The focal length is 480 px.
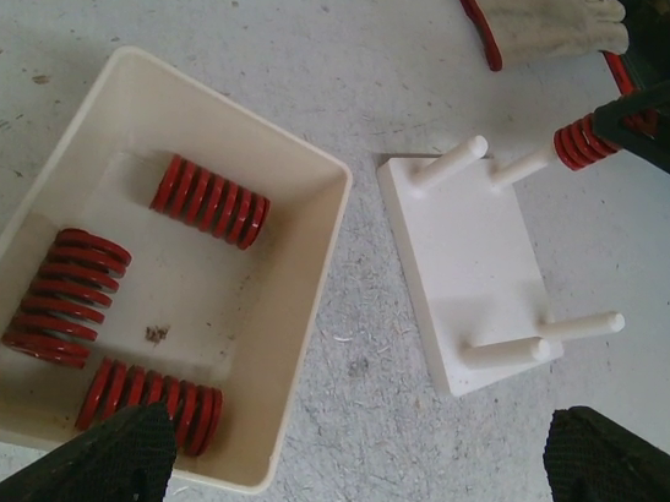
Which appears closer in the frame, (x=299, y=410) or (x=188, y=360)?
(x=188, y=360)

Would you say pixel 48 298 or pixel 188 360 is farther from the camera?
pixel 188 360

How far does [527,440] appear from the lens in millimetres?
324

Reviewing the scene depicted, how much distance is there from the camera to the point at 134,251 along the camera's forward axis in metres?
0.234

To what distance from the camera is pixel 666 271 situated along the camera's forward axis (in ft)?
1.598

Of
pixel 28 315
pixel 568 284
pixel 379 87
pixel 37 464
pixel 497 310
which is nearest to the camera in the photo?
pixel 37 464

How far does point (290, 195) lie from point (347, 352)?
9.7cm

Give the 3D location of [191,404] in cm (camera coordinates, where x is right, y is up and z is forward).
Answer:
(-6.0, -6.4, 20.1)

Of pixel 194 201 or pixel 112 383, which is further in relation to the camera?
pixel 194 201

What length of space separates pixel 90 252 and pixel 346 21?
10.05 inches

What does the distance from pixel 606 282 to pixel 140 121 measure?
15.97 inches

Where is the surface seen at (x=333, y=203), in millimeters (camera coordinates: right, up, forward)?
(0, 22, 223)

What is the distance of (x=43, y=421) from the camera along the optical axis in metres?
0.193

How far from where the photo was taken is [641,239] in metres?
0.478

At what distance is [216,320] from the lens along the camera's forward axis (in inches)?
9.61

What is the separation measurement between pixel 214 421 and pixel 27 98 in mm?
176

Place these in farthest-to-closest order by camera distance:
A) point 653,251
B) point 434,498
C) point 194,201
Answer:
point 653,251, point 434,498, point 194,201

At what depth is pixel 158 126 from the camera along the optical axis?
0.224 metres

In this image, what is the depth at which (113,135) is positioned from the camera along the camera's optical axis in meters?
0.223

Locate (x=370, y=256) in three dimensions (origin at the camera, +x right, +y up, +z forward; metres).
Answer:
(0.023, -0.004, 0.306)

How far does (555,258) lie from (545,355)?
0.176 m

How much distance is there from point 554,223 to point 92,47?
1.193 feet

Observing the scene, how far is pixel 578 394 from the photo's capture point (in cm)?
36.3
